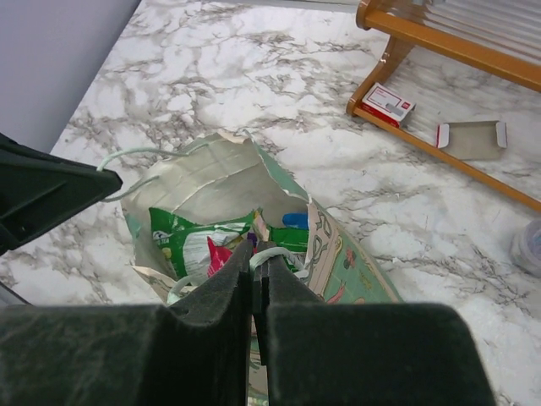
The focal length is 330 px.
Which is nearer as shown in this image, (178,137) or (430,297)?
(430,297)

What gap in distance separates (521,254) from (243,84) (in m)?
0.495

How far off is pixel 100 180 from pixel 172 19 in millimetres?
631

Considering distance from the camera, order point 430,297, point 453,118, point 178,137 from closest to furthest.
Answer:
point 430,297 → point 453,118 → point 178,137

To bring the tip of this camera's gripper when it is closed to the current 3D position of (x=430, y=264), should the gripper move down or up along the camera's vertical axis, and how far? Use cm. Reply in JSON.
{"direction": "down", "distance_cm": 5.8}

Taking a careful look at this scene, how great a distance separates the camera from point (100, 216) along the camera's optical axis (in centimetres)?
61.4

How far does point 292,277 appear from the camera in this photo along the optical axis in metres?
0.098

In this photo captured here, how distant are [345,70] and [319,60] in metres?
0.054

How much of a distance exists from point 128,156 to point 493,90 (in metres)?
0.619

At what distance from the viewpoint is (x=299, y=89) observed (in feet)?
1.864

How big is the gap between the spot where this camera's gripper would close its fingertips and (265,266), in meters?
0.041

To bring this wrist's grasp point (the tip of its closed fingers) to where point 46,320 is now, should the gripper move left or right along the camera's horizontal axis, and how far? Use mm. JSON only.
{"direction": "left", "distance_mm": 16}

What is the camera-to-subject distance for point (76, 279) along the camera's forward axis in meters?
0.585

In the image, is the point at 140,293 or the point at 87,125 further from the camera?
the point at 87,125

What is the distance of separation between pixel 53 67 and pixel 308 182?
0.608m

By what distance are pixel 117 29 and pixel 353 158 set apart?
0.673 metres

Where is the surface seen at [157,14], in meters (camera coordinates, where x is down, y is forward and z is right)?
(-0.434, 0.754, -0.262)

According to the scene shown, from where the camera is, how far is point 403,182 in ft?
1.525

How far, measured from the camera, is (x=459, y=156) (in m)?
0.446

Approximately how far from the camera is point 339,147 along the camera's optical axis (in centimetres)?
51.1

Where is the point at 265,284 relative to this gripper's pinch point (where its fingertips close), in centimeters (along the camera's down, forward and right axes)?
(0.4, -5.6, 0.5)

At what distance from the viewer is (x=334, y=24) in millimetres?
591

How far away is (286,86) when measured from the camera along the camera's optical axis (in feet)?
1.899

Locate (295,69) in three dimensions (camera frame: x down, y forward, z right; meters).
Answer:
(-0.237, 0.585, 0.041)

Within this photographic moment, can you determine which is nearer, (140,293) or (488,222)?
(488,222)

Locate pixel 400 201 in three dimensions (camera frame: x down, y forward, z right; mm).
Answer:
(-4, 458, 177)

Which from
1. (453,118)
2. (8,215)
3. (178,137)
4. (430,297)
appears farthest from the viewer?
(178,137)
